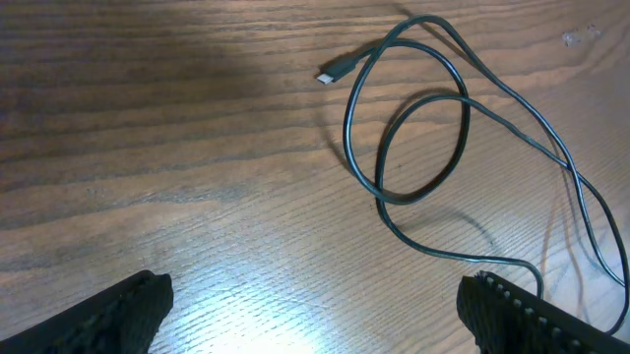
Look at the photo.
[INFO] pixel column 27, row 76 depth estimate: 14.1 centimeters
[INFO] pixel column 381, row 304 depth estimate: 22.4 centimeters
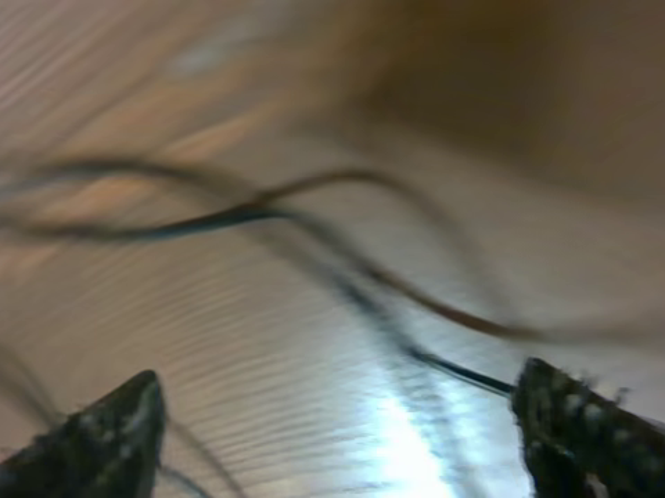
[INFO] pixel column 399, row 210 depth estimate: 17.5 centimeters
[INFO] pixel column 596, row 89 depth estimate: 14.9 centimeters
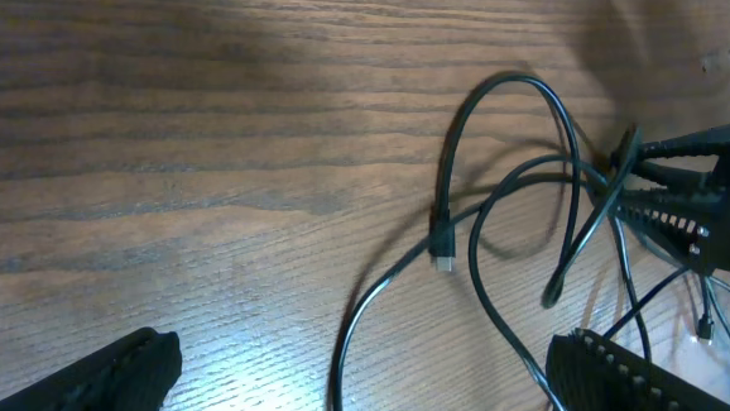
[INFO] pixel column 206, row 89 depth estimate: 16.9 centimeters
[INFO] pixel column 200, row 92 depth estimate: 16.8 centimeters
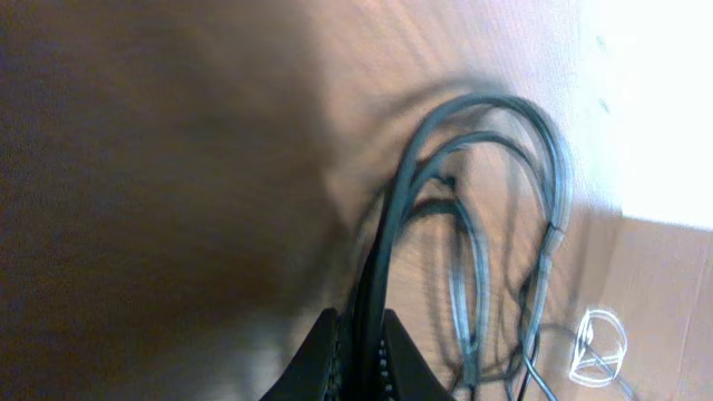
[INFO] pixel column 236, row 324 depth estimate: 8.7 centimeters
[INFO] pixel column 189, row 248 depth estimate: 7.5 centimeters
